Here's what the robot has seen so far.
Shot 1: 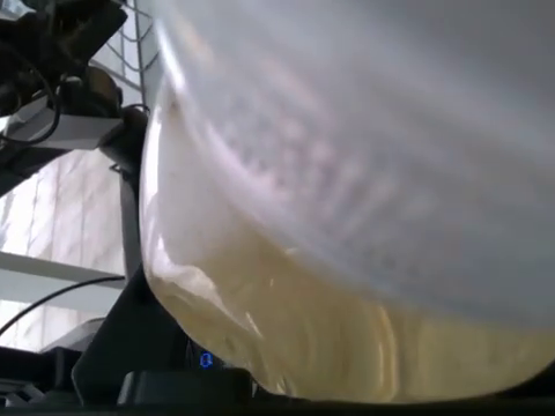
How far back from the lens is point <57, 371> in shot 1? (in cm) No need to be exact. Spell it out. Thirty-five centimetres.
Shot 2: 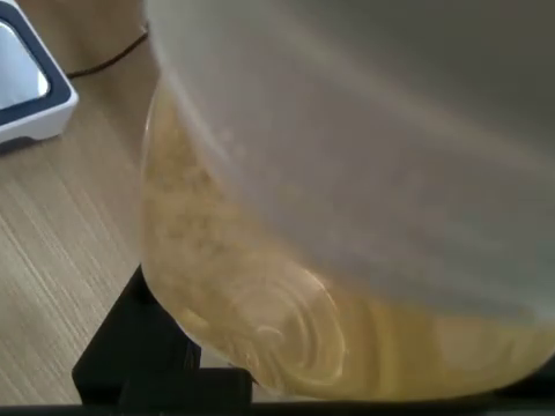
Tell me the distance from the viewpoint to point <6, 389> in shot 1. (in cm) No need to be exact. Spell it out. Thirty-two centimetres.
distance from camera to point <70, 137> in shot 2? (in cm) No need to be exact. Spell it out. Thirty-six centimetres.
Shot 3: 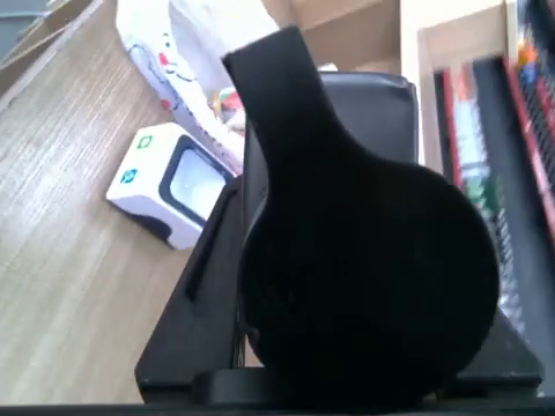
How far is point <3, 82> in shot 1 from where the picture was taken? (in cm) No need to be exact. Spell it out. Forty-three centimetres.
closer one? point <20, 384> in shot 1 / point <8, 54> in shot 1 Point <20, 384> in shot 1.
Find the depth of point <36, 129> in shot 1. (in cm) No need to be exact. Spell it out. Forty-eight centimetres.
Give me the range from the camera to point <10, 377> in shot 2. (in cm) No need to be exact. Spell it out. Twenty-eight centimetres.
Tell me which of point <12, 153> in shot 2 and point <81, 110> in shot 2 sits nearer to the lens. Point <12, 153> in shot 2.
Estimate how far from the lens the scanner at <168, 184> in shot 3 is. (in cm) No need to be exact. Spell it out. Thirty-seven centimetres.
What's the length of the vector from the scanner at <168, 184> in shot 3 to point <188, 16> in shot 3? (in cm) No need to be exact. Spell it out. Twenty-five centimetres.
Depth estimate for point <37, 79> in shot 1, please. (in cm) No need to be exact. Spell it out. Forty-five centimetres.
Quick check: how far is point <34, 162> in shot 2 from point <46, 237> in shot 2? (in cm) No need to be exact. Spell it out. Seven centimetres.
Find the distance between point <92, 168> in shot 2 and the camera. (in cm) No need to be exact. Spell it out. Thirty-seven centimetres.
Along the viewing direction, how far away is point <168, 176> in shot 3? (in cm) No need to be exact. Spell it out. Thirty-seven centimetres.
